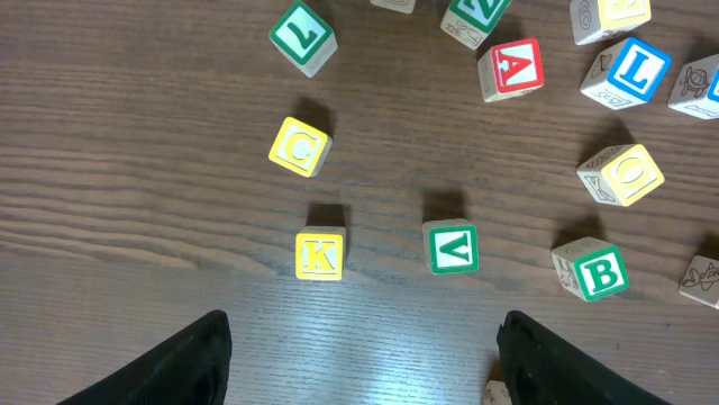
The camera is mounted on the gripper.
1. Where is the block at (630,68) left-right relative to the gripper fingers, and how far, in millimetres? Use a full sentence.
I need to move sideways to line up with the block at (630,68), and the move is 164 millimetres right.
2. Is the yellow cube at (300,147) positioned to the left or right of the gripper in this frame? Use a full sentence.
The lateral correction needed for the yellow cube at (300,147) is to the left.
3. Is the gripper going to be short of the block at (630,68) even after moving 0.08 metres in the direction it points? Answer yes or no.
yes
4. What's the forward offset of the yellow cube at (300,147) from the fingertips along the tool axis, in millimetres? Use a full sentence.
To be level with the yellow cube at (300,147), the gripper must still advance 150 millimetres.
